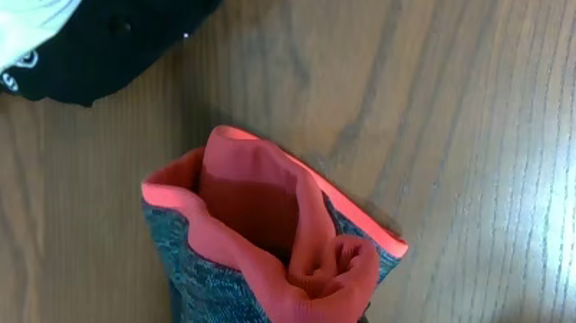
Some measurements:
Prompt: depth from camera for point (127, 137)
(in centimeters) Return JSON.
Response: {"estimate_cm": 31}

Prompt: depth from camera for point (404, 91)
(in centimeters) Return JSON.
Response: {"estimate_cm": 26}

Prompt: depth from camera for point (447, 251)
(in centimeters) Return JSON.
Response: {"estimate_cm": 27}

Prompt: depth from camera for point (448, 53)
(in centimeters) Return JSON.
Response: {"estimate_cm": 25}

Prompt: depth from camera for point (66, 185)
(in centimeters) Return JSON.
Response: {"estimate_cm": 33}

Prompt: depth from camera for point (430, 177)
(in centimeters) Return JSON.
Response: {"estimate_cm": 27}

